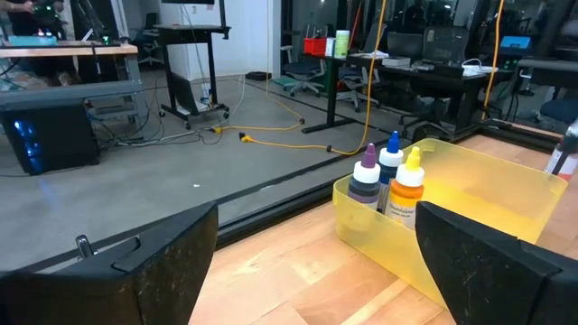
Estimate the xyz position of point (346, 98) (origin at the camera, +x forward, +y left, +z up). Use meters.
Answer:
(3.701, -0.694, 0.847)

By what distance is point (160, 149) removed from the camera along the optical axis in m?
2.57

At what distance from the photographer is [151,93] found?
3709mm

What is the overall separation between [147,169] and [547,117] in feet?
9.61

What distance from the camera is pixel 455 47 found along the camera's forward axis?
9.174ft

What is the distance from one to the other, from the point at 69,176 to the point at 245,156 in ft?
4.29

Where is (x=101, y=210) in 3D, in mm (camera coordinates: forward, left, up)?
(1786, 1170, -278)

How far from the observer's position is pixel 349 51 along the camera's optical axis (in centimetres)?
239.6

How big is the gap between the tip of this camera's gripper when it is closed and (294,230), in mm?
267

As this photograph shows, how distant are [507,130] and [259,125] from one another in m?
2.56

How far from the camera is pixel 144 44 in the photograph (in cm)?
383.9

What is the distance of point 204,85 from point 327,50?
184.1 centimetres

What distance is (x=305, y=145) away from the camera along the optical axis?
2680 millimetres

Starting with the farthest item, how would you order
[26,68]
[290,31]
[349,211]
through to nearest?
[290,31] → [26,68] → [349,211]

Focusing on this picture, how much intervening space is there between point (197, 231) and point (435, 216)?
7.4cm

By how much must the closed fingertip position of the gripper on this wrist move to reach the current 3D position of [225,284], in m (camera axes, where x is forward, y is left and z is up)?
(0.182, 0.076, -0.100)

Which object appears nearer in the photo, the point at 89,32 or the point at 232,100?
the point at 89,32

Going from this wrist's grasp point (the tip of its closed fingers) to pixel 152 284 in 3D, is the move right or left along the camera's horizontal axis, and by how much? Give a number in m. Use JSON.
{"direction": "left", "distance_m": 0.042}

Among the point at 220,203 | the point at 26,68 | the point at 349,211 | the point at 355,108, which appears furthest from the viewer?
the point at 355,108

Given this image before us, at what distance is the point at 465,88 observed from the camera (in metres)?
1.79

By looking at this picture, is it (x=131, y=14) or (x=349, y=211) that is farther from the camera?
(x=131, y=14)

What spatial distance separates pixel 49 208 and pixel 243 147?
56.49 inches

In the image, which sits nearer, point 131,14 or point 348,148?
point 348,148

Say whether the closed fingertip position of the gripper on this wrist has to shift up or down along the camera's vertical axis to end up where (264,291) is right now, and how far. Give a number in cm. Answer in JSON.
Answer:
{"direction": "down", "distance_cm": 10.4}

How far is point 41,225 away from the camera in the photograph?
5.415ft

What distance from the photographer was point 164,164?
232.4 cm

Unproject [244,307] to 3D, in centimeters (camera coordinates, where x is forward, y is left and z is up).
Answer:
(26.8, 4.4, -13.1)
